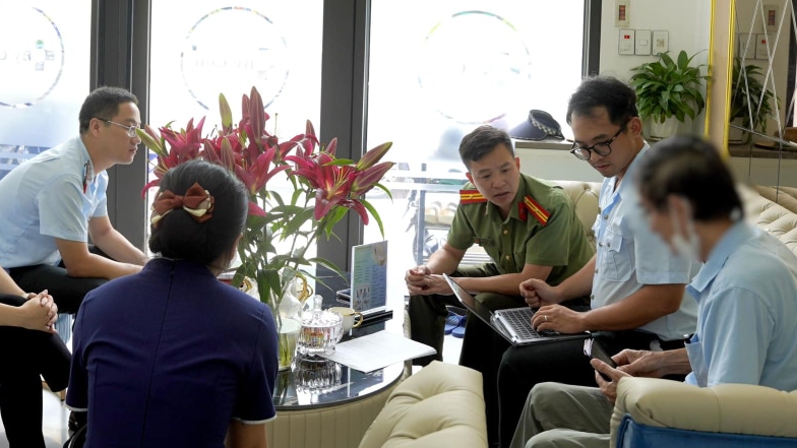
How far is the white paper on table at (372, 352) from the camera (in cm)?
205.9
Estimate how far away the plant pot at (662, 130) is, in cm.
349.6
